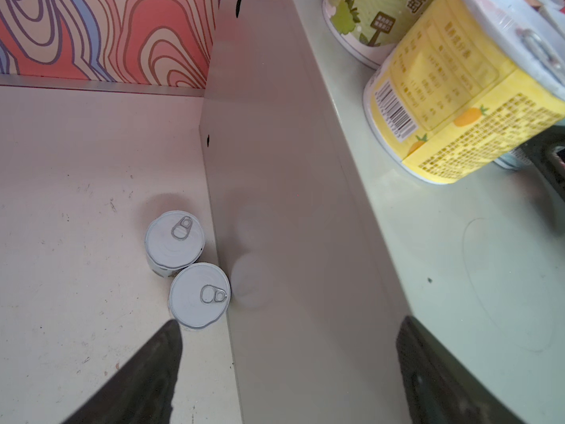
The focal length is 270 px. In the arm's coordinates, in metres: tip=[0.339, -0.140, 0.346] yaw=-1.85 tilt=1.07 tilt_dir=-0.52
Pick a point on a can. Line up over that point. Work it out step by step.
Can: pixel (482, 76)
Where the gripper would land: (187, 354)
Offset right in the picture: about 0.053 m
Offset up in the picture: about 0.078 m
Picture right, in the arm's axes = (cos(yaw), sin(yaw)) = (cos(-1.85), sin(-1.85)) = (-0.276, -0.961)
Picture up, in the arm's axes = (-sin(yaw), cos(yaw)) = (0.961, -0.276)
Move = offset right * picture right + offset up * picture up = 0.053 * (-0.276, -0.961) + 0.078 * (0.961, -0.276) = (0.060, -0.072) m
Goal = tip + move = (0.339, -0.140) + (0.060, -0.072) = (0.399, -0.212) m
Distance to move = sqrt(0.060^2 + (-0.072)^2) = 0.094 m
Lined up before moving (within 0.02 m)? 0.094 >= 0.02, so no
